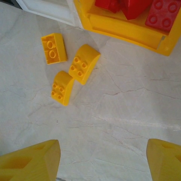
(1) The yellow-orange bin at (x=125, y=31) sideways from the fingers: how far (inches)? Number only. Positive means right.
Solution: +1.1
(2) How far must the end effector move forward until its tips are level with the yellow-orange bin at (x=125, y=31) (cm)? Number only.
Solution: 12.3
